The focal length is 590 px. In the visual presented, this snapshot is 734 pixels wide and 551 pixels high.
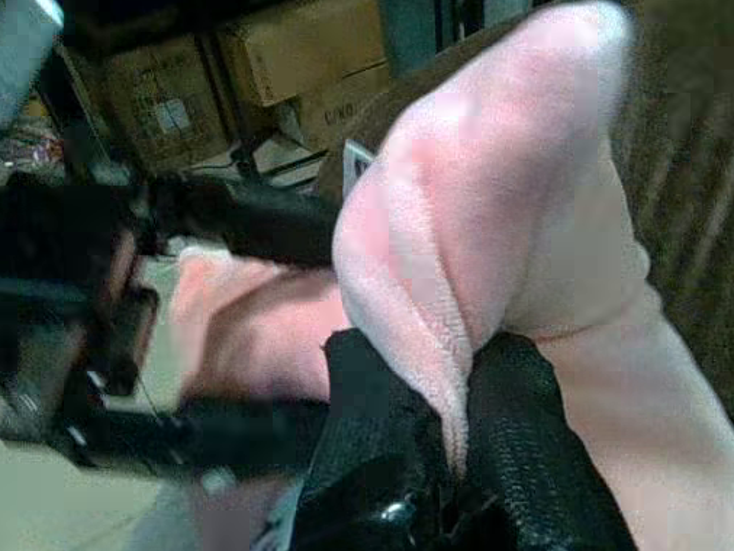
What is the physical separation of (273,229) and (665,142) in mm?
462

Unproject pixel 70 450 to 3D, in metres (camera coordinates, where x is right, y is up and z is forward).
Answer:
(-0.066, -0.039, 0.132)

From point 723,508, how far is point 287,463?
0.280ft

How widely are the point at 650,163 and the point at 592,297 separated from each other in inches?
19.28

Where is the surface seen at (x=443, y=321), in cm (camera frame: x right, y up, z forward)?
(0.9, -0.6, 7.0)

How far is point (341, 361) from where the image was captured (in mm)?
76

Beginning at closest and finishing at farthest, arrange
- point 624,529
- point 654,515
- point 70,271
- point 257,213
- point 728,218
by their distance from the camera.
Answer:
point 624,529 → point 654,515 → point 70,271 → point 257,213 → point 728,218

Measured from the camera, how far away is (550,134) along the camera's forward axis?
0.066 m

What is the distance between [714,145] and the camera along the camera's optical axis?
48.6 centimetres

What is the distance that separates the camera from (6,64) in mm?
114

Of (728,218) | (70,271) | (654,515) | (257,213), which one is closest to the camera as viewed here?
(654,515)

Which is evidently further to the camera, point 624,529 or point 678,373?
point 678,373

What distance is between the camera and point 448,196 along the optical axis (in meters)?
0.071

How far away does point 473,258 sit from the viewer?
7.1cm

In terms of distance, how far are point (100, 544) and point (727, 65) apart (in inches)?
42.20

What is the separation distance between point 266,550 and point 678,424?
0.101 metres

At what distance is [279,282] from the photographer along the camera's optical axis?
181 millimetres

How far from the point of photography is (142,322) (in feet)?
0.551

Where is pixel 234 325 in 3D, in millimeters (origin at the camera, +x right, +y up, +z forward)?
(-37, -14, 168)

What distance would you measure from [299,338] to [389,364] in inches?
3.12

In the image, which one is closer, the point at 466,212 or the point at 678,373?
the point at 466,212

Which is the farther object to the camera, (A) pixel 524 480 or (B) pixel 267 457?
(B) pixel 267 457

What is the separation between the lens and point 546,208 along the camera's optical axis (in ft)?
0.235
